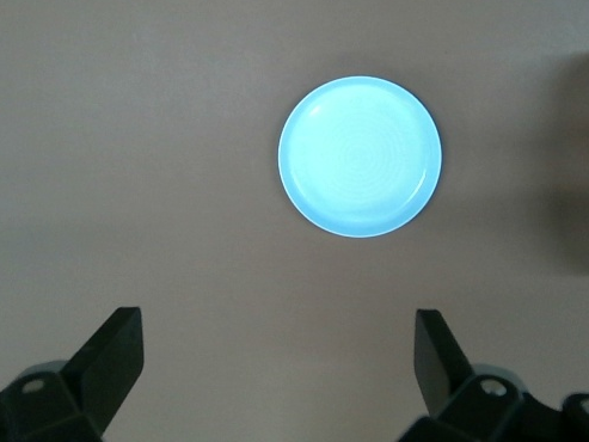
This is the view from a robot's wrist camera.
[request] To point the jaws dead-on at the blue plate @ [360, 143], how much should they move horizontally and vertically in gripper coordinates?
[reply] Right 72 millimeters, then up 48 millimeters.
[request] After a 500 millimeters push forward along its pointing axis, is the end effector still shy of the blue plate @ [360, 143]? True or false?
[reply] False.
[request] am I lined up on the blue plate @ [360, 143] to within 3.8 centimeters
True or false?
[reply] False.
